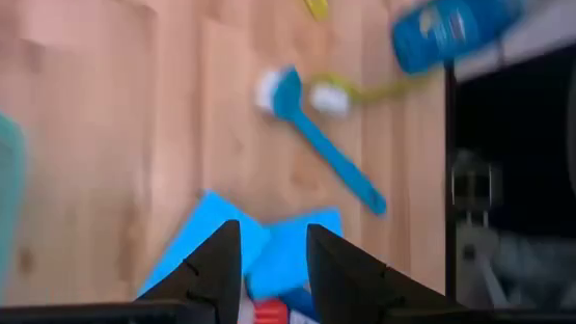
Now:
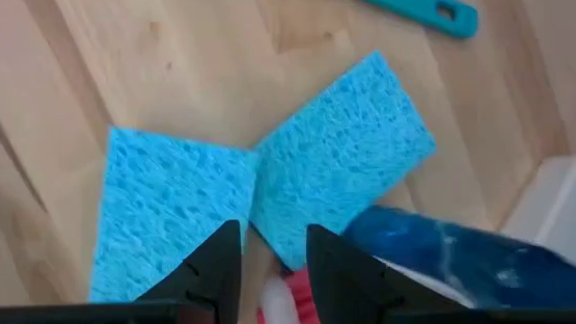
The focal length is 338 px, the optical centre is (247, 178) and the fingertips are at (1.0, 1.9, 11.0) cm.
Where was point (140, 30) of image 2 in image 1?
[234, 145]
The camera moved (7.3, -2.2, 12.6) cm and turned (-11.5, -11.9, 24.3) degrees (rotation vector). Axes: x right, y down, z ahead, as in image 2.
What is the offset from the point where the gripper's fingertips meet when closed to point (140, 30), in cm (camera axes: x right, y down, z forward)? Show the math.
Same point in image 1: (234, 145)
Lens distortion: small
Corrected for the turn = (234, 145) rotated by (11.5, 11.9, -24.3) degrees = (276, 69)
Parallax in x = 276 - 140 = 136 px
Pixels from centre = 276 - 247 = 29 px
Depth = (focal length * move right - pixels from centre * move ahead) / parallax = (338 * 7.3 - 29 * 12.6) / 136 = (2467.4 - 365.4) / 136 = 2102 / 136 = 15.5 cm
Right of the camera = (x - centre x) * depth / focal length = (140 - 247) * 15.5 / 338 = -4.9 cm
Down from the camera = (y - centre y) * depth / focal length = (30 - 178) * 15.5 / 338 = -6.8 cm
From the fingertips = (right, down, depth) - fingertips = (-4.9, -6.8, 15.5) - (1.0, 1.9, 11.0) = (-5.9, -8.7, 4.5) cm
Would closing now pinch that exact spot? no
